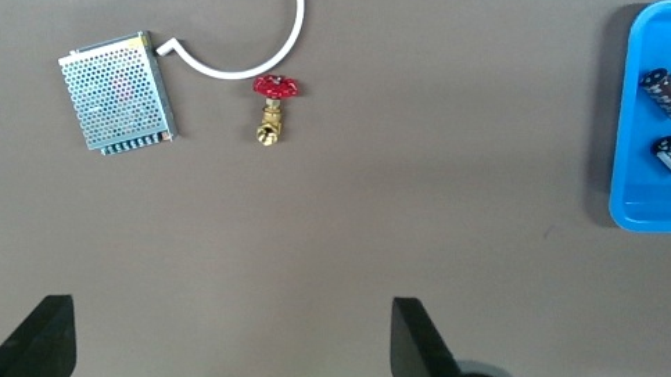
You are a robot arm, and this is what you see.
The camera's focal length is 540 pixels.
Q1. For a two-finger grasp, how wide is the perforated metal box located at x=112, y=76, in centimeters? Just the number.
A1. 10.4

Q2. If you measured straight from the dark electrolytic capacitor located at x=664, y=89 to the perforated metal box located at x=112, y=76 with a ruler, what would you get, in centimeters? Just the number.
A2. 60.9

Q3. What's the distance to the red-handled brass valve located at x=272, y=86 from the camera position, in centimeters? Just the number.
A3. 59.3

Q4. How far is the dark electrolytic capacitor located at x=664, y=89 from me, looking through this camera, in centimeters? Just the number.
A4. 58.5

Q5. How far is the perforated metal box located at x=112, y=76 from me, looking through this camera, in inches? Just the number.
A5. 23.6

